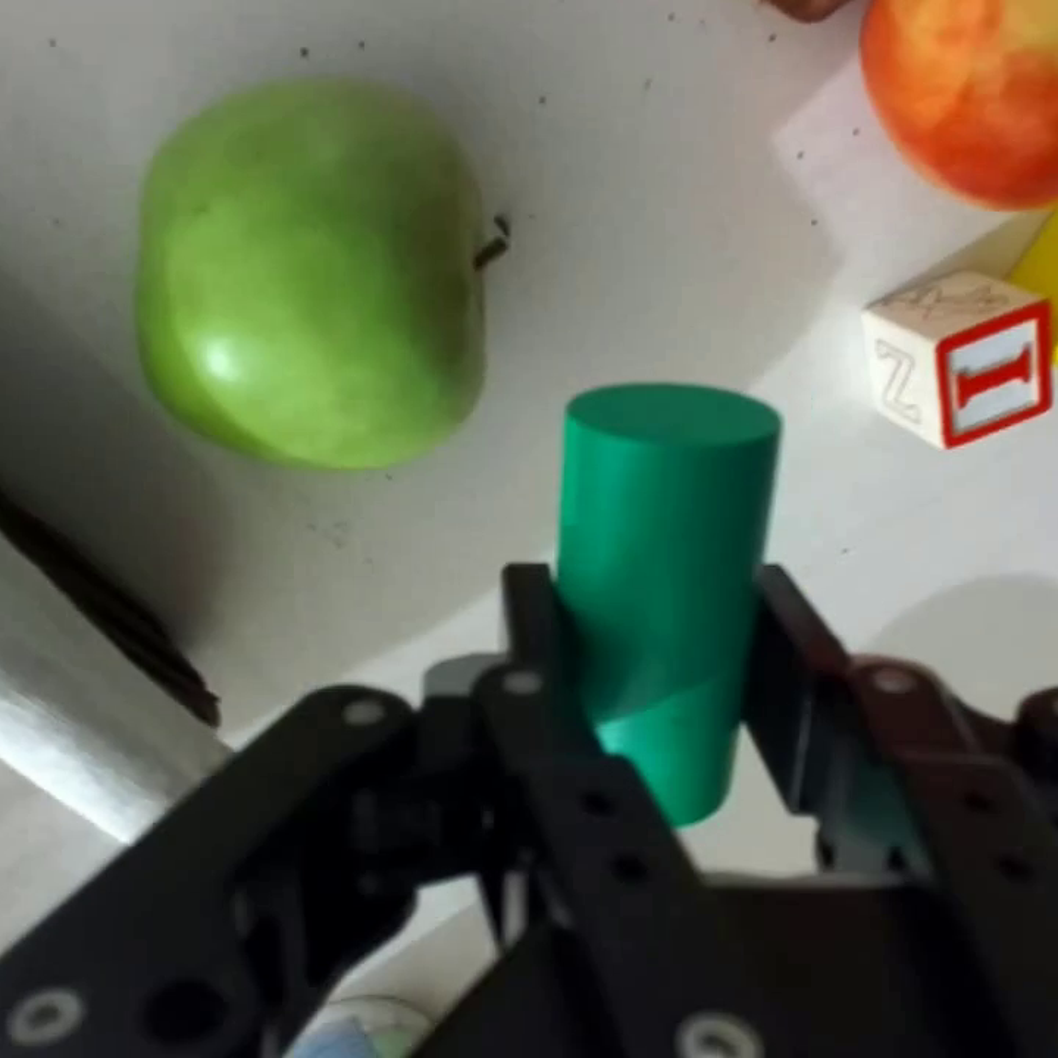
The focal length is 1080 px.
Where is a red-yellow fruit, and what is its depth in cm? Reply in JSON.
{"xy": [1038, 88], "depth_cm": 19.3}
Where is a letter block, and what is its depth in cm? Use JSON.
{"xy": [964, 360], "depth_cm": 25.2}
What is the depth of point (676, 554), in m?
0.146
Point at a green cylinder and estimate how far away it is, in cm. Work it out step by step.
Location: (664, 501)
Edge pixels: (557, 590), (752, 613)
Size in the image = √((752 − 557)² + (613 − 590)²) = 196 px
Physical size ≈ 2.8 cm
Depth = focal length × physical size / size in the image = 1080 × 2.8 / 196 = 15.4 cm
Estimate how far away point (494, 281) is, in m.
0.248
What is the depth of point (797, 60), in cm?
24.1
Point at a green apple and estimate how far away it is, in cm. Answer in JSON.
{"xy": [310, 279], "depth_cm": 18.8}
